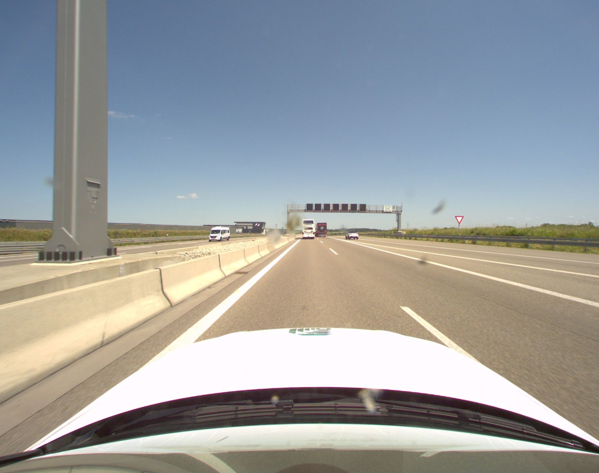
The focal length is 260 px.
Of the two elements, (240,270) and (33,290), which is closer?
(33,290)

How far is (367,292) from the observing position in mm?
6263

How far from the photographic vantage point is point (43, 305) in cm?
313

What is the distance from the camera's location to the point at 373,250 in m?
19.1

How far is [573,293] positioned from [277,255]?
13399 millimetres

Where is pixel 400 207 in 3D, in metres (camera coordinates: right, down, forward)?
(21.66, -6.18, 54.43)

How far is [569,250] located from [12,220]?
9082 cm

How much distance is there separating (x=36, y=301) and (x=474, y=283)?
8.80 m

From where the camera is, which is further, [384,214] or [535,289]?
[384,214]

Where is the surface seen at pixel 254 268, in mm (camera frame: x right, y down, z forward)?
(-1857, 1315, 10882)

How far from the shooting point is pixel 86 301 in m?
3.69

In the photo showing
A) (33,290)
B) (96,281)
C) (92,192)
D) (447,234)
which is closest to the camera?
(33,290)

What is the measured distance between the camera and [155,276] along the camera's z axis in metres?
5.35

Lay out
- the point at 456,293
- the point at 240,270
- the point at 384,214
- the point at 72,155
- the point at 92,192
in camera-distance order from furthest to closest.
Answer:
the point at 384,214 > the point at 240,270 > the point at 456,293 > the point at 92,192 > the point at 72,155

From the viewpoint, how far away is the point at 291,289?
6875mm

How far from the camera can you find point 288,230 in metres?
54.7

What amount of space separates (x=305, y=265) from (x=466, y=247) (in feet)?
53.9

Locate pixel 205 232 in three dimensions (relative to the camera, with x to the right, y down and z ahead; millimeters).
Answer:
(-22761, -1096, 63328)

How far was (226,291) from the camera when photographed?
6671mm

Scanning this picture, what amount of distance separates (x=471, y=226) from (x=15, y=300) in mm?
40744

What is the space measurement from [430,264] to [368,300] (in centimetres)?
647

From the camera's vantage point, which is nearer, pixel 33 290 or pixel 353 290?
pixel 33 290

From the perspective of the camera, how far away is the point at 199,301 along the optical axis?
586cm
